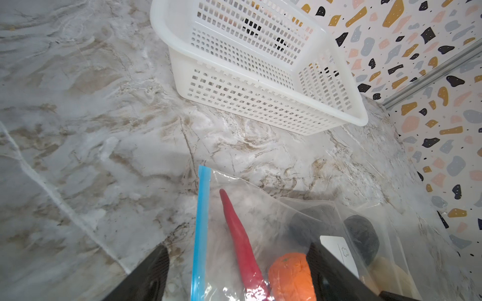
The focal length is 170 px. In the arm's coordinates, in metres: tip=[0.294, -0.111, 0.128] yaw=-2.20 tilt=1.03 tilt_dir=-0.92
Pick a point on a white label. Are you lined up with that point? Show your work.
White label: pixel (335, 245)
Going straight down, the gripper lands at: (189, 257)
Offset right in the image: about 0.155 m
Offset up in the image: about 0.010 m
Image right, in the arm's axes = (cos(yaw), sin(yaw)) = (cos(-2.20), sin(-2.20)) = (-0.589, -0.808)
Image up, in the arm's axes = (-sin(yaw), cos(yaw)) = (0.808, -0.589)
Move = offset right * image right + offset up * image up = 0.155 * (-0.589, -0.808) + 0.010 * (0.808, -0.589) = (-0.083, -0.131) m
Goal = tip + move = (0.294, -0.111) + (-0.083, -0.131) = (0.211, -0.242) m
Distance to move = sqrt((-0.083)^2 + (-0.131)^2) = 0.155 m
Lined up (within 0.02 m)? 0.155 >= 0.02, so no
